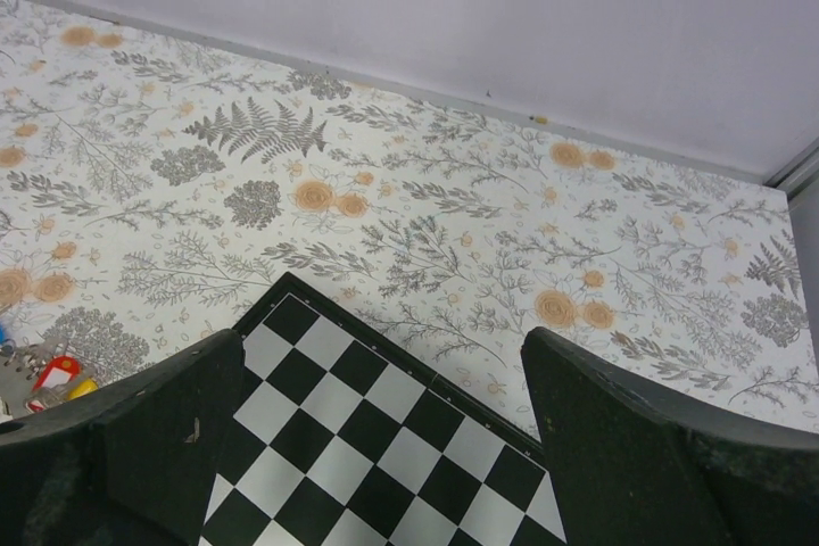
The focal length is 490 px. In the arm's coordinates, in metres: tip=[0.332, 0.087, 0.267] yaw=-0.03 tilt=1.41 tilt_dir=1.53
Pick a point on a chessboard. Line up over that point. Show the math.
Chessboard: pixel (371, 460)
Spot straight below the gripper: (365, 474)
Gap right in the picture ≈ 0.005 m
Gap up in the picture ≈ 0.010 m
Picture right, in the arm's axes = (cos(yaw), sin(yaw)) = (cos(-0.03), sin(-0.03)) = (1.000, -0.030)
Picture up, in the arm's axes = (-sin(yaw), cos(yaw)) = (0.030, 1.000)
Move = gap right * picture right + gap up * picture up = 0.005 * (1.000, -0.030) + 0.010 * (0.030, 1.000) = (0.005, 0.010) m
Target = tip + move = (0.332, 0.087) + (0.005, 0.010) = (0.337, 0.097) m
Distance to move = sqrt(0.005^2 + 0.010^2) = 0.011 m
Lined up before moving (within 0.02 m)? 0.011 < 0.02, so yes
